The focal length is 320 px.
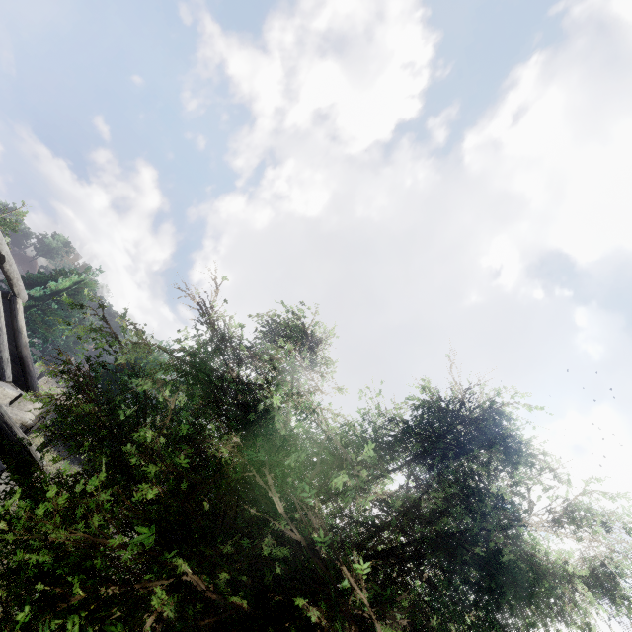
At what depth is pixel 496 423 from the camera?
3.75 meters

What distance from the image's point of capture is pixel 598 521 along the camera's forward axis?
2.07m

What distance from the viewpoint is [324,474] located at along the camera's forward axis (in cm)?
401

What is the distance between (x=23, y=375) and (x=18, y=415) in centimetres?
353

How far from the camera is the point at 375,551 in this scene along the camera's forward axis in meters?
3.48

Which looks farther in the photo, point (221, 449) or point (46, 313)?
point (46, 313)

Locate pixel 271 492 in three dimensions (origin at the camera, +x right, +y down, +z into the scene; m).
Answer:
(-0.18, 0.70, 1.26)

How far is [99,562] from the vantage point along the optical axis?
1190 mm

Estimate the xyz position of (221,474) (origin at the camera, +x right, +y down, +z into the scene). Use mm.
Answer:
(-641, 1077, 2146)

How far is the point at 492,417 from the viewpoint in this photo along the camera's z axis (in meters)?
3.67

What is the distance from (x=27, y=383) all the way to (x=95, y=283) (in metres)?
19.2

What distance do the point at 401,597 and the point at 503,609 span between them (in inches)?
102

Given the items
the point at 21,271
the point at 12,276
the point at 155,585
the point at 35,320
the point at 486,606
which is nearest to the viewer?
the point at 155,585

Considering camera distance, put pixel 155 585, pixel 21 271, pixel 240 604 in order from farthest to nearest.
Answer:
pixel 21 271, pixel 240 604, pixel 155 585

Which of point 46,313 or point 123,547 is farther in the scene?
point 46,313

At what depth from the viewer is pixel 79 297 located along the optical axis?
2797 centimetres

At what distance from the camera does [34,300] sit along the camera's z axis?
26.3 m

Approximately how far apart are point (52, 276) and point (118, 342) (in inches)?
1282

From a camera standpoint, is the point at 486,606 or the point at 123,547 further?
the point at 486,606

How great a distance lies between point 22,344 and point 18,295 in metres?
2.20

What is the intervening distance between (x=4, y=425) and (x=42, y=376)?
1458 inches

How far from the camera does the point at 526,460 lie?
11.8 feet

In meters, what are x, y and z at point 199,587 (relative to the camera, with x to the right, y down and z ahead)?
(-0.37, 0.86, 1.00)
